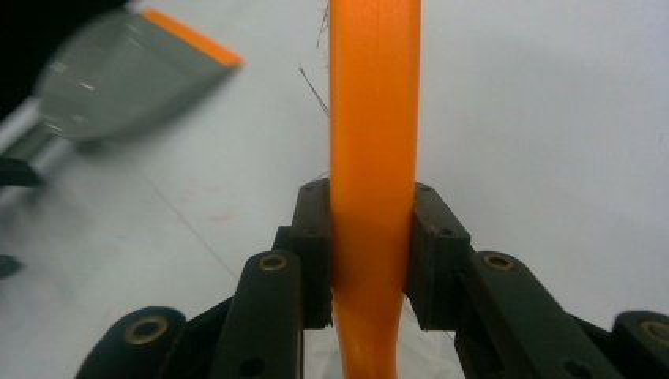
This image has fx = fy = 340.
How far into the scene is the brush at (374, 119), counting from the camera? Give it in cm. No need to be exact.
8
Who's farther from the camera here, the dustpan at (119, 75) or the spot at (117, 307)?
dustpan at (119, 75)
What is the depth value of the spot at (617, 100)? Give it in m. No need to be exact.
0.19
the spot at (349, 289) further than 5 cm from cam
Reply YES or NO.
YES
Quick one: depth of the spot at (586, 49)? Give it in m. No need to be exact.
0.20
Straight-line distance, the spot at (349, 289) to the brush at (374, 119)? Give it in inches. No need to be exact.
2
